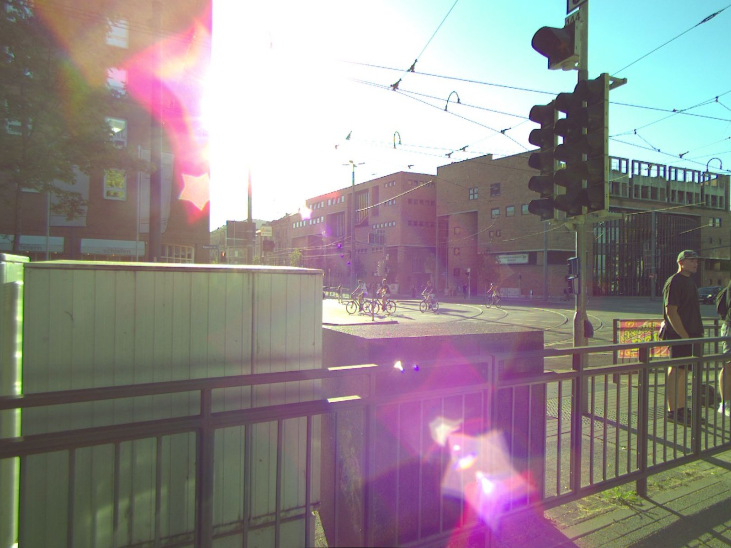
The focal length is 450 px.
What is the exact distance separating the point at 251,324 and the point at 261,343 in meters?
5.20

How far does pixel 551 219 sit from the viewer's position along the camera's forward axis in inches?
209

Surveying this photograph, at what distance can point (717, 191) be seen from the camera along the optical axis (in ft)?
255

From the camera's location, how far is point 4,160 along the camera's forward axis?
40.6 feet

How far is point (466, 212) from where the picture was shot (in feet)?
242

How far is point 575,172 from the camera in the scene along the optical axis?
4.92 metres

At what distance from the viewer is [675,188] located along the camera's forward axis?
7483 centimetres

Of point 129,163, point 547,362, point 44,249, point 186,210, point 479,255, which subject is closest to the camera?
point 547,362

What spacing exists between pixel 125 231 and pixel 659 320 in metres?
26.5

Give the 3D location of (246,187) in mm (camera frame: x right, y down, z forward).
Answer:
(-8578, -5980, 32362)

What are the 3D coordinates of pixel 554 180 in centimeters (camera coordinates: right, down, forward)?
(213, -102, 511)

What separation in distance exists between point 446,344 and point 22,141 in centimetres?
1355

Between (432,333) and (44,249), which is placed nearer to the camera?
(432,333)

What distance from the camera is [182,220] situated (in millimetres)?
26797

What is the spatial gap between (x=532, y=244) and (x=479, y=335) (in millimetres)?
55074

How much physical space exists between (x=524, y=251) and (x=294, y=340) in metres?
58.9

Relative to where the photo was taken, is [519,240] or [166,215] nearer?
[166,215]

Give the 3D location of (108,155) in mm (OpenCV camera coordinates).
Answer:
(-7253, -3204, 12595)

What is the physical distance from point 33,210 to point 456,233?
6053cm

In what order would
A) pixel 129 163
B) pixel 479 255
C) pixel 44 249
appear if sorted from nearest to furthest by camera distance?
1. pixel 129 163
2. pixel 44 249
3. pixel 479 255

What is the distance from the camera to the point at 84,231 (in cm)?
2430

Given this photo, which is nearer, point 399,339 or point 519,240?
point 399,339

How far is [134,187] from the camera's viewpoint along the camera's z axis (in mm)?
21265
